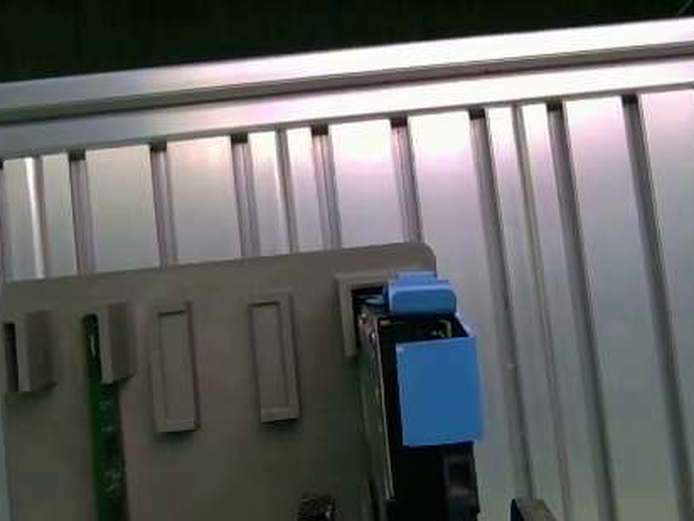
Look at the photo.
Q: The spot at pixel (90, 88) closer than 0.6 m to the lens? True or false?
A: True.
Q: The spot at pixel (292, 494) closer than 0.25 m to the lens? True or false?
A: False.
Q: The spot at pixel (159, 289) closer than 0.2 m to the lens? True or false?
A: False.
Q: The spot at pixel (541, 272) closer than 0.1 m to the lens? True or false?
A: False.
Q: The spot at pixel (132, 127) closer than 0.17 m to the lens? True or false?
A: False.
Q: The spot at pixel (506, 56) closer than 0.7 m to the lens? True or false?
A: True.
